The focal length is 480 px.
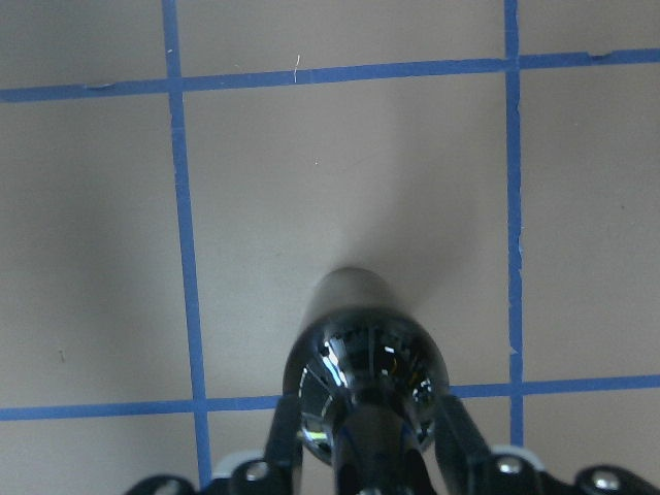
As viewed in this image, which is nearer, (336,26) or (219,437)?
(336,26)

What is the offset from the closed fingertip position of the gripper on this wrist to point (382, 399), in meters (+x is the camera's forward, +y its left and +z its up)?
(0.002, -0.005, 0.007)

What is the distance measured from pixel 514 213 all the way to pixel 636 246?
0.310ft

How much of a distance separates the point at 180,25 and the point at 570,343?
0.368 meters

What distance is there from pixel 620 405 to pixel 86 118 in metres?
0.453

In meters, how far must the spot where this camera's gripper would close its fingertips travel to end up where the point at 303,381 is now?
0.039

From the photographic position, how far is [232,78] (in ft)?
1.120

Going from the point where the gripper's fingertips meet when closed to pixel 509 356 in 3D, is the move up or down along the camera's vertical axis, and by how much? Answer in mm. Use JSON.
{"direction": "down", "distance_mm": 24}

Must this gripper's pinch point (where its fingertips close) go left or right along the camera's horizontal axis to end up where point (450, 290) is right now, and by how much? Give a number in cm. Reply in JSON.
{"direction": "right", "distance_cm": 7.4}

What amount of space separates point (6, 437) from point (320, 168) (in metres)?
0.322

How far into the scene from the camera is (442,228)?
35.0cm

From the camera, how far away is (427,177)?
0.347 meters

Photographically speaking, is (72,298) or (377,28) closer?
(377,28)

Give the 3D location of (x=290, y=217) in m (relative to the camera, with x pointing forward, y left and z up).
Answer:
(0.351, 0.034, 0.020)

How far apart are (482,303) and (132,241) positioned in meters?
0.264

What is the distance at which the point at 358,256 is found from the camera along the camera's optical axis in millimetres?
353

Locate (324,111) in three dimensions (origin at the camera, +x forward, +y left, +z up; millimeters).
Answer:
(343, 8, 95)

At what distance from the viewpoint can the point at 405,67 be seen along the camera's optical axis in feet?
1.113

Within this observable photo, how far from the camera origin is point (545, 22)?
13.19 inches

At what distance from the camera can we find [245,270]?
1.164 feet

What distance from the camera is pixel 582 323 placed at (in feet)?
1.166

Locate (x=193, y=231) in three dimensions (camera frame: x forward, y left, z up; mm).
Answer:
(352, 106, 10)

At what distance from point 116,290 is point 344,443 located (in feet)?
0.906

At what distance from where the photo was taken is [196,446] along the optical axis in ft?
1.209
